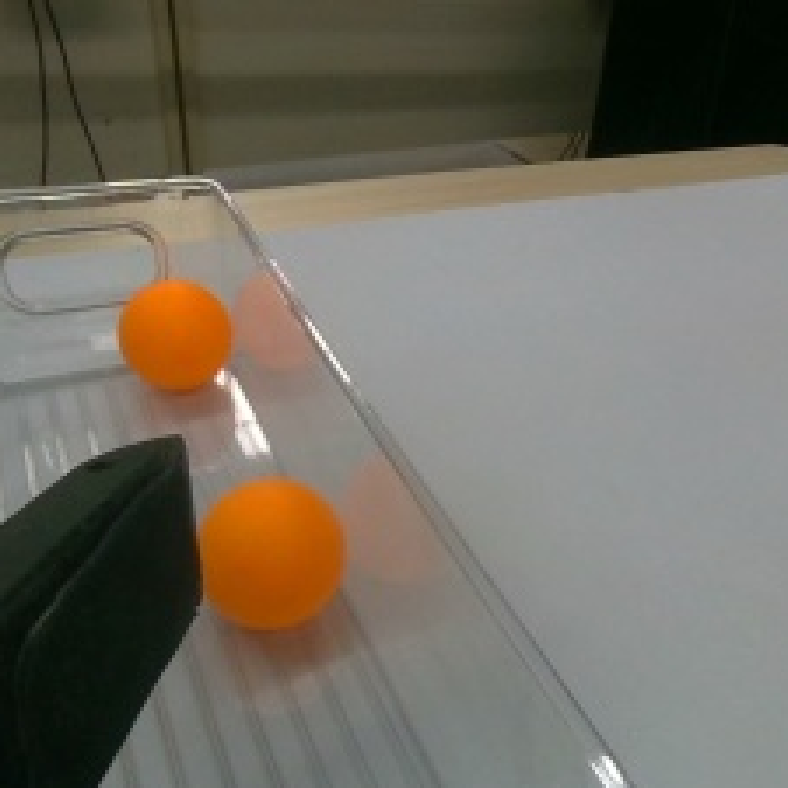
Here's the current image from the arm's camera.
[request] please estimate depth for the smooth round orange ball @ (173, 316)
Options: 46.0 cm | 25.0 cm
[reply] 25.0 cm
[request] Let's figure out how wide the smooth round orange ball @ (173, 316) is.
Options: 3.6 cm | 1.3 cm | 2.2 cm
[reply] 3.6 cm
